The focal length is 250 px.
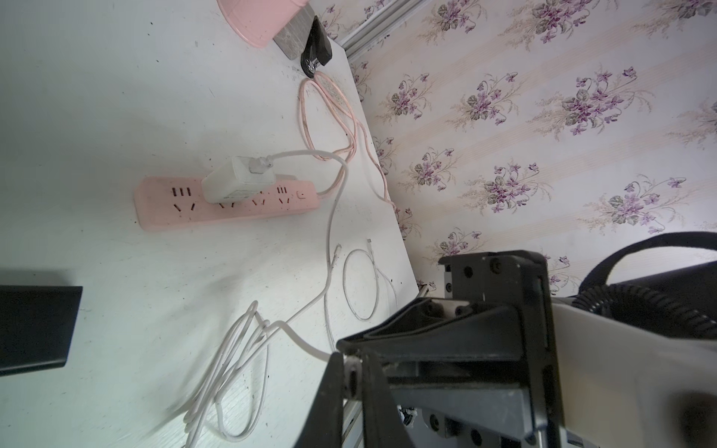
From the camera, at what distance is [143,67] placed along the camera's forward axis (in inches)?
10.47

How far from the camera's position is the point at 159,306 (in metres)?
0.23

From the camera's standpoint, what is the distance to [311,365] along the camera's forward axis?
0.35 meters

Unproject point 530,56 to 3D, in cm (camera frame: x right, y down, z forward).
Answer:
(42.2, -36.8, 60.2)

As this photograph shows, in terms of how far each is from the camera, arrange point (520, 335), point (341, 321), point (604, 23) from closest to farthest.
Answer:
point (520, 335), point (341, 321), point (604, 23)

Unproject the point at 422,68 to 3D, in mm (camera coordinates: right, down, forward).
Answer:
(195, -406, 719)

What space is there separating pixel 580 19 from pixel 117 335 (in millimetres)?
916

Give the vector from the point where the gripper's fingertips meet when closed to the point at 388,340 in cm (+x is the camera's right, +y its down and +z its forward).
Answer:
(1.4, -0.2, 1.2)

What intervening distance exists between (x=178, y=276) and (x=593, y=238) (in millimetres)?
819

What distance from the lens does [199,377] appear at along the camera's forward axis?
0.24 metres

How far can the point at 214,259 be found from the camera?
27.5cm

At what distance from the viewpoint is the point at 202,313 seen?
9.94 inches

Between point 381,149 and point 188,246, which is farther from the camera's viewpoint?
point 381,149

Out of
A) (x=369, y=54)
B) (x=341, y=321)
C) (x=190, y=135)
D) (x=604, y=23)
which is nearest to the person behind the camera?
(x=190, y=135)

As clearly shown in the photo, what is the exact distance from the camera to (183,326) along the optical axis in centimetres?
23.6

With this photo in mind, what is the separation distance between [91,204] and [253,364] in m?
0.21

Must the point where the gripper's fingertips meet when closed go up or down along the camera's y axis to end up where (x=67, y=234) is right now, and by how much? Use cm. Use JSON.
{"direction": "up", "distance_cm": 4.1}

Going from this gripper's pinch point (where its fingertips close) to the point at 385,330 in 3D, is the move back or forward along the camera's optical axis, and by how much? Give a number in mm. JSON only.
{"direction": "forward", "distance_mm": 37}

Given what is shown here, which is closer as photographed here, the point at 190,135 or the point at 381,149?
the point at 190,135

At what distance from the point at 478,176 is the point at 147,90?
0.71 m

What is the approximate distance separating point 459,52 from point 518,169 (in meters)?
0.33

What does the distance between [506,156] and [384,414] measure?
736 millimetres

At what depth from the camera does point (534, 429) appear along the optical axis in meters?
0.11

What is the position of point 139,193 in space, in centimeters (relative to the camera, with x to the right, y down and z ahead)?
(-18.5, -2.2, 21.6)

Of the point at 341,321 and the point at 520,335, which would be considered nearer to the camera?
the point at 520,335

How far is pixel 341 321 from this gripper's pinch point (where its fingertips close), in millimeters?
345

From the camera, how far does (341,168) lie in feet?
1.80
